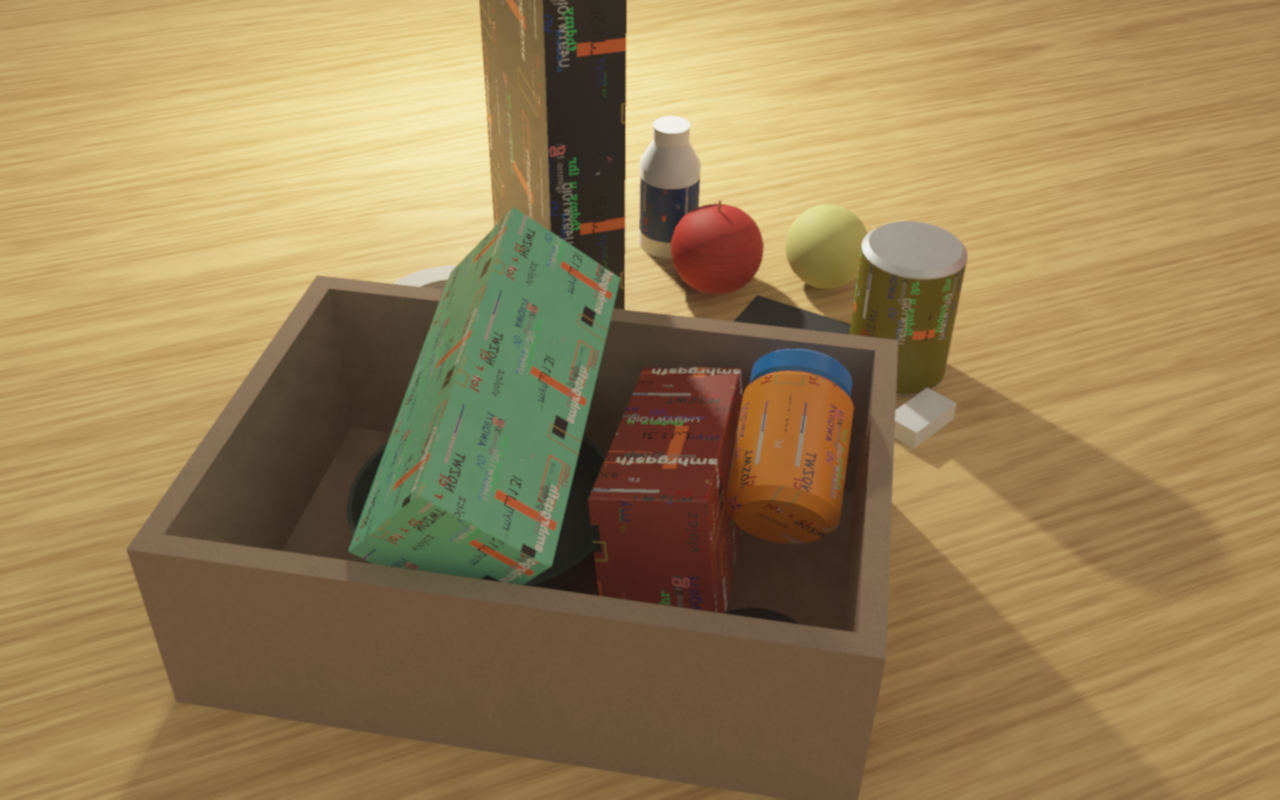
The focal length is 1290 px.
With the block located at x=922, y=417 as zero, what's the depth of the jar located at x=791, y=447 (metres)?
That's about -0.205 m.
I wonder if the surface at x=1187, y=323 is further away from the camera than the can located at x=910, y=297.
Yes
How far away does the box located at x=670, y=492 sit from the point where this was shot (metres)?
Its depth is about 0.671 m.
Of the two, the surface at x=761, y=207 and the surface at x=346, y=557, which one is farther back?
The surface at x=761, y=207 is more distant.
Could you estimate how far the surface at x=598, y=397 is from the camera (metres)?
Close to 0.858 m.
